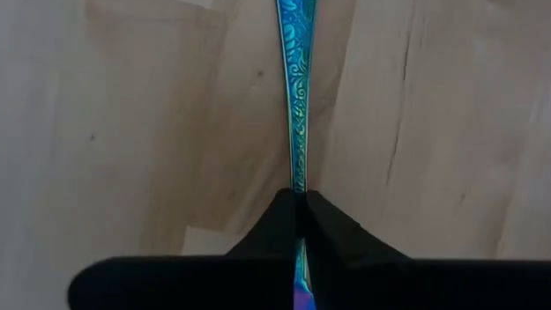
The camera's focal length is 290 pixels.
**Question:** Compute the depth of the spot at pixel column 244, row 243 in camera coordinates. Answer in centimeters. Roughly is fine.
**Answer:** about 7 centimeters

**Question:** Can you tell how far the spot at pixel column 295, row 195 is from the camera, in centimeters? Roughly is fine.
**Answer:** about 10 centimeters

**Question:** I'm checking: the spot at pixel column 231, row 44 further than 14 centimeters from the camera?
**Answer:** nope

**Question:** distance camera the spot at pixel column 380, row 212
Answer in centimeters. Roughly is fine.
**Answer:** about 10 centimeters

**Question:** In this picture, how far from the camera is the spot at pixel column 412, row 236, in centimeters? Roughly is fine.
**Answer:** about 10 centimeters

**Question:** Does the spot at pixel column 508, row 103 lie beyond 5.8 centimeters of the camera?
**Answer:** yep

**Question:** From the camera, how far is the spot at pixel column 539, row 100, in centimeters? Roughly is fine.
**Answer:** about 10 centimeters

**Question:** I'd like to know the distance between the spot at pixel column 295, row 195 and the spot at pixel column 412, row 236. Answer in centimeters. Roughly is fine.
**Answer:** about 5 centimeters

